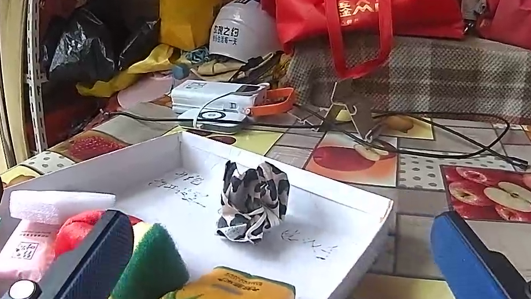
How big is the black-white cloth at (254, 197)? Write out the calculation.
Real span ≈ 6.0 cm
Endpoints: (248, 241), (259, 164)
Span in the image = √((259 - 248)² + (241 - 164)²) = 78 px
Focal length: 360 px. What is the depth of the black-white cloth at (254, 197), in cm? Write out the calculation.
Distance = focal length × real span / span in the image = 360 × 6.0 / 78 = 27.7 cm
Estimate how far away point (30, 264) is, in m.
0.169
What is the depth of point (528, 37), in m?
0.557
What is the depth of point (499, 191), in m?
0.330
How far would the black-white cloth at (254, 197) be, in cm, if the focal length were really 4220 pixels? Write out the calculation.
Distance = focal length × real span / span in the image = 4220 × 6.0 / 78 = 324.6 cm
